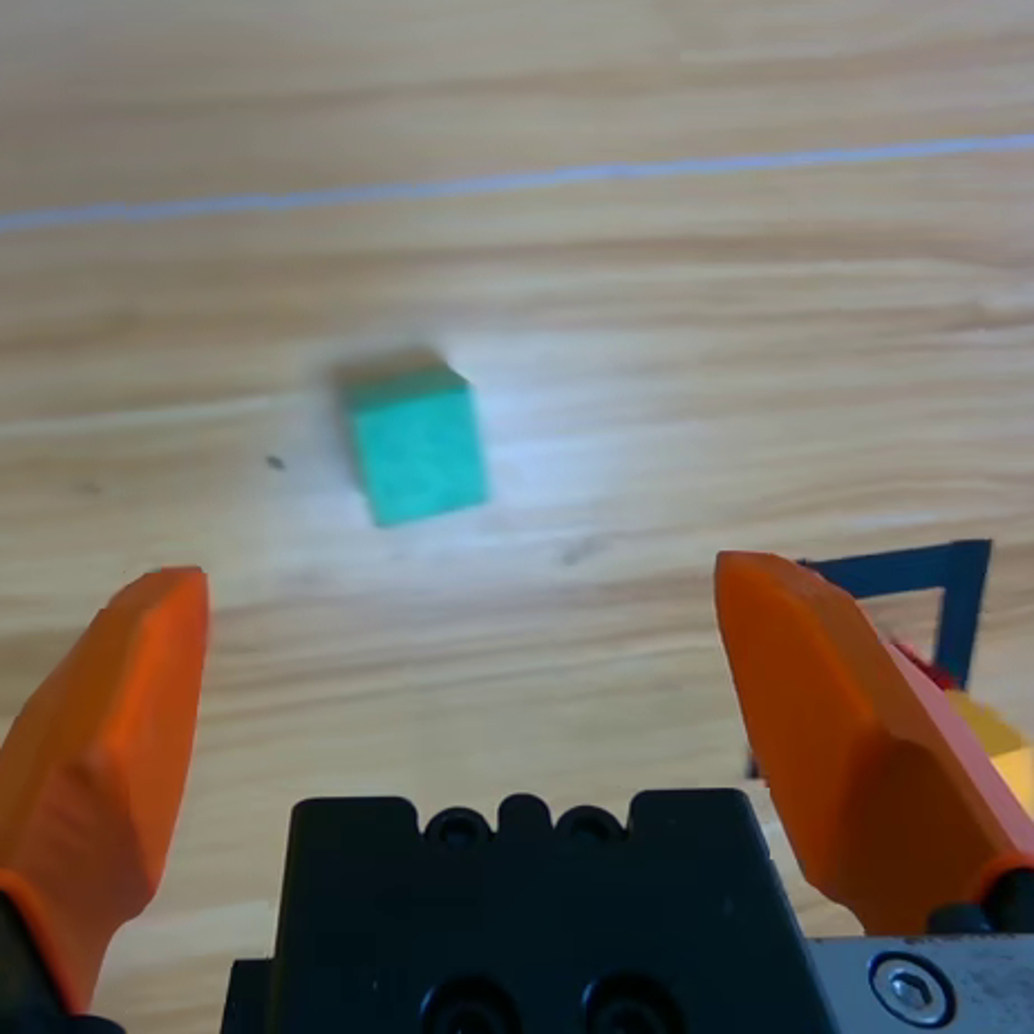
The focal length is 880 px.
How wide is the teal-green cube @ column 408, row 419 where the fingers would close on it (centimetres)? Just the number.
3.9
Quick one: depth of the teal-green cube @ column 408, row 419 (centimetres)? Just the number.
27.9
